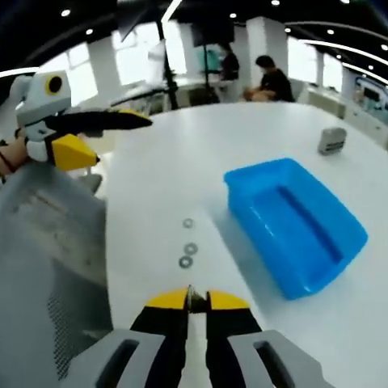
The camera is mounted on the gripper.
point (228, 78) depth value - 187.3 cm.
the washers at (192, 248) distance from point (125, 230) - 10.1 cm.
farther item, the washers at (192, 248) vs point (62, 159) - The washers at (192, 248).
